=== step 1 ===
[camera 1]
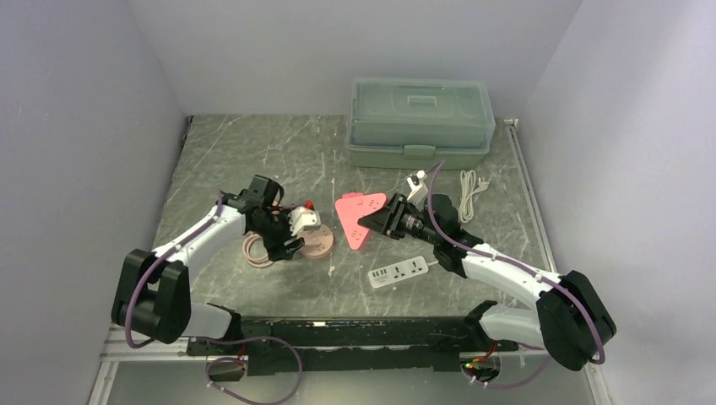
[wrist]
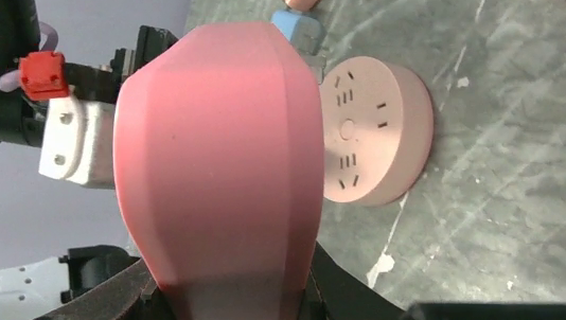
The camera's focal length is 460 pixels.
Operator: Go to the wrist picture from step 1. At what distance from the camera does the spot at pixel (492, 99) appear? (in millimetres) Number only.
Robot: 265
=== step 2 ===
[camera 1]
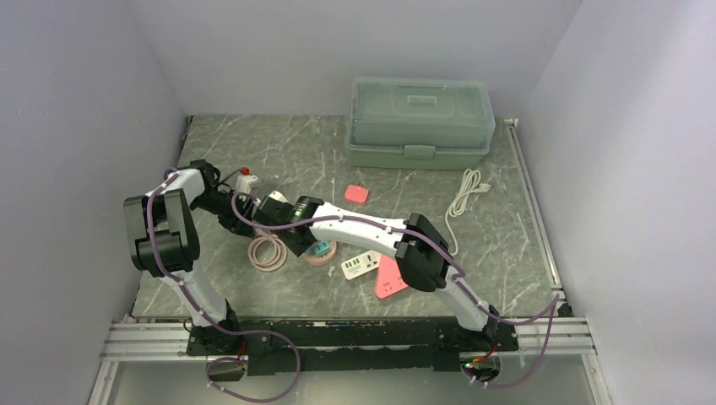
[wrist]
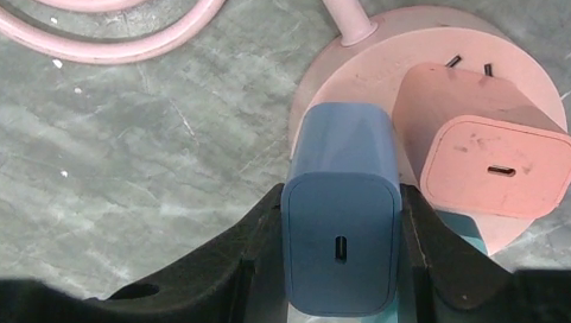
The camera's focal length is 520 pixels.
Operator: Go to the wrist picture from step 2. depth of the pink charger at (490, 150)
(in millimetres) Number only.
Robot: 130
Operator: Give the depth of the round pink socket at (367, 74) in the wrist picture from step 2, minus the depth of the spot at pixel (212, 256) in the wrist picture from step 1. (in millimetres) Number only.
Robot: 79
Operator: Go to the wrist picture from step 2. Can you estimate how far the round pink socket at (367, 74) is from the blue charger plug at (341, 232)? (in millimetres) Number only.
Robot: 61
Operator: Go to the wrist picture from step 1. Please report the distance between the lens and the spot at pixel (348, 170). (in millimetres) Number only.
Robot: 312
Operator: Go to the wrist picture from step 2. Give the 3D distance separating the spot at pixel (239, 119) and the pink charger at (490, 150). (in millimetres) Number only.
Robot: 102
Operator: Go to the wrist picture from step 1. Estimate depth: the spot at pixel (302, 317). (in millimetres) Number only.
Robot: 100
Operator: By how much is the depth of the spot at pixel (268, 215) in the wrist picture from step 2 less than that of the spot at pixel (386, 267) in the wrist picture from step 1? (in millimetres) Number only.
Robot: 191
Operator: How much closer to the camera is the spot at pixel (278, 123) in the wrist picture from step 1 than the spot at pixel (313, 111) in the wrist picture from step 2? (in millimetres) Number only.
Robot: 76
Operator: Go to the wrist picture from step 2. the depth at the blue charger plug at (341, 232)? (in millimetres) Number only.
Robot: 121
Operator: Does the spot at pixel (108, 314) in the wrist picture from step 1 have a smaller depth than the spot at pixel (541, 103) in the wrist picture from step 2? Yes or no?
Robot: yes
